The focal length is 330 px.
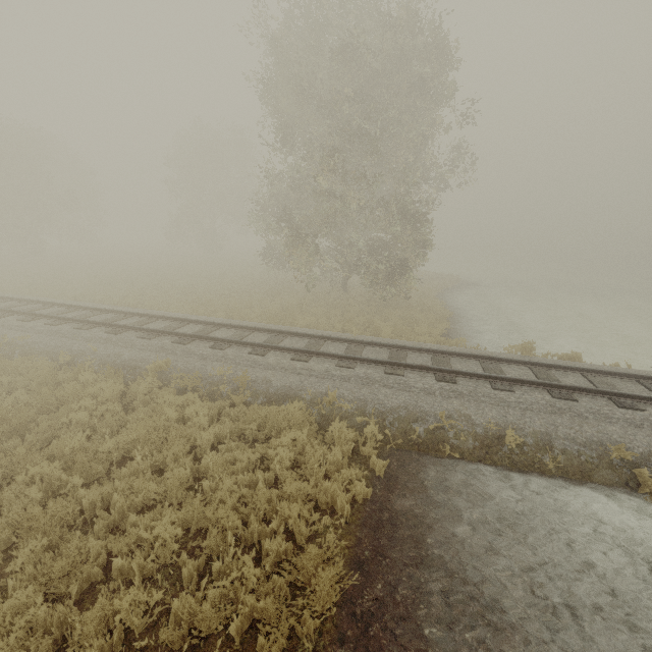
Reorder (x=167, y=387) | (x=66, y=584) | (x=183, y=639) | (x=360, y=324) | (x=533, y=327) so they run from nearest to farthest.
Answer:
(x=183, y=639), (x=66, y=584), (x=167, y=387), (x=360, y=324), (x=533, y=327)

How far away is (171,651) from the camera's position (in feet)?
11.8

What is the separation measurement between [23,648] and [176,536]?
177 cm

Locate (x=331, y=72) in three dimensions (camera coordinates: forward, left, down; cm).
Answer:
(1600, -28, -1243)

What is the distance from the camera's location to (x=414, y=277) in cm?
1708

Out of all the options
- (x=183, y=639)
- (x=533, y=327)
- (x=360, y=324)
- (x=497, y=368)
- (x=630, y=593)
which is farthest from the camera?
(x=533, y=327)

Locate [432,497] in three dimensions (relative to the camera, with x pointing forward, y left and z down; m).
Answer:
(5.91, -1.93, 3.11)

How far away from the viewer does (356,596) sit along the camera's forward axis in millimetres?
4234

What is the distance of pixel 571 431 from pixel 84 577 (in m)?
8.98

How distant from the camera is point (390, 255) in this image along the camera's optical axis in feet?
59.6

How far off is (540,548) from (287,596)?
13.0 ft

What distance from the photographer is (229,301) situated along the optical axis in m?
18.0

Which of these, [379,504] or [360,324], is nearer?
[379,504]

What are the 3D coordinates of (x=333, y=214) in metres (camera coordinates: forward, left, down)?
(16.05, -0.38, -5.49)

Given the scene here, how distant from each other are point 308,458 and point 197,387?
4.15 m

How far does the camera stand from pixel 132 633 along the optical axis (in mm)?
3748

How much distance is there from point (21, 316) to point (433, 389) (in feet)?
51.8

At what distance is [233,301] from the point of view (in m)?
18.4

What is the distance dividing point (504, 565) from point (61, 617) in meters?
5.65

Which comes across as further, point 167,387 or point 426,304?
point 426,304

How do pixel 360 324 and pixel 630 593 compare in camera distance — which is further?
pixel 360 324

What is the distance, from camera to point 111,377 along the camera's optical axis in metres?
8.79

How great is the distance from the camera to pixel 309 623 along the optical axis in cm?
379
